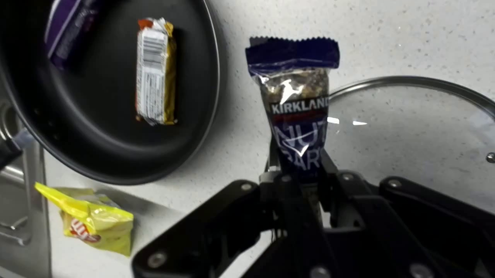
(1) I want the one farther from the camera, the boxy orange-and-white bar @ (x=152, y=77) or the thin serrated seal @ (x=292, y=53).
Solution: The boxy orange-and-white bar is further away.
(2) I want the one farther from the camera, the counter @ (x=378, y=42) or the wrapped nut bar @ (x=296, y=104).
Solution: The counter is further away.
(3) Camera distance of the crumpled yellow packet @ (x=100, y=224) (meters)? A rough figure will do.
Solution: 0.36 meters, roughly.
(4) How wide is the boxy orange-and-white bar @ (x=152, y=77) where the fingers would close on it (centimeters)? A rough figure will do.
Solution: Close to 4 centimeters.
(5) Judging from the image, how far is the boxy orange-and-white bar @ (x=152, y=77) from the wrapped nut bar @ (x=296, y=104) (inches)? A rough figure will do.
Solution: About 9 inches, straight-line.
